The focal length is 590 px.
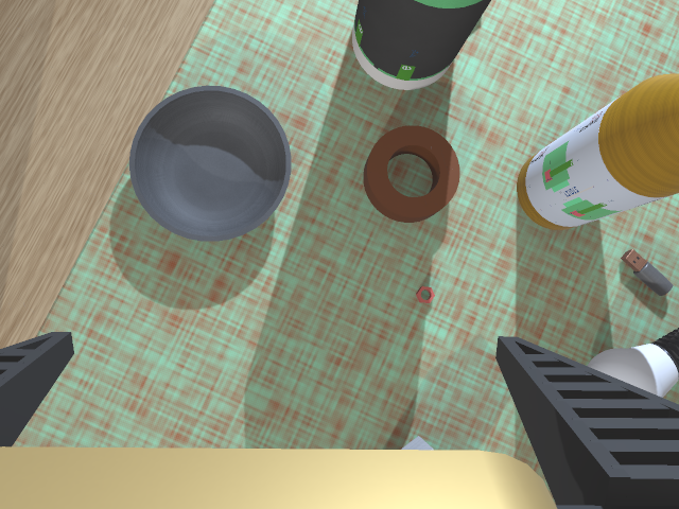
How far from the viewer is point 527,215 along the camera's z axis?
375 millimetres

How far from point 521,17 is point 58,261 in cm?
80.6

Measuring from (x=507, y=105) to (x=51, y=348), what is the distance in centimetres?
33.1

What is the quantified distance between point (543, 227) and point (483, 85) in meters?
0.100

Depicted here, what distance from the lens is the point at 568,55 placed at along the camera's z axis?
0.390m

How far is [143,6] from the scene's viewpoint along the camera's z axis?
99.6 cm

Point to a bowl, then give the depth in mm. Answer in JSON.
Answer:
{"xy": [210, 163], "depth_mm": 358}

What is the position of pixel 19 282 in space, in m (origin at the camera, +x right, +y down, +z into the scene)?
(-0.504, 0.044, 0.929)

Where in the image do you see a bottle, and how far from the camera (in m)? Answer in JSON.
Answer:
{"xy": [608, 160], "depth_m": 0.272}

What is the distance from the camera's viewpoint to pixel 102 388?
342mm

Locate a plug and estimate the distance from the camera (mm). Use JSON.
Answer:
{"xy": [647, 273], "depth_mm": 366}

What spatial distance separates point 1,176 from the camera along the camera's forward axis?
94.5 centimetres

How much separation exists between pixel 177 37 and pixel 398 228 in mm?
782

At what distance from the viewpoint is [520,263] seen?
37.1cm

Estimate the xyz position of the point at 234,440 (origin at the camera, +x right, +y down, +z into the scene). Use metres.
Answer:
(-0.061, 0.109, 0.345)

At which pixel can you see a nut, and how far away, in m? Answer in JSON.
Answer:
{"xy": [430, 292], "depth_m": 0.361}

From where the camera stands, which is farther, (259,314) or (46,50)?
(46,50)

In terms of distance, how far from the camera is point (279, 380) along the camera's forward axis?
351mm

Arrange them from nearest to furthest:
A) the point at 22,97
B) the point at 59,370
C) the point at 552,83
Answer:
the point at 59,370
the point at 552,83
the point at 22,97

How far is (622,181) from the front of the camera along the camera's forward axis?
10.74 inches

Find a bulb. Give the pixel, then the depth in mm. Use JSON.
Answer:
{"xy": [644, 364], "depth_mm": 332}

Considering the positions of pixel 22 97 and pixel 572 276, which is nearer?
pixel 572 276
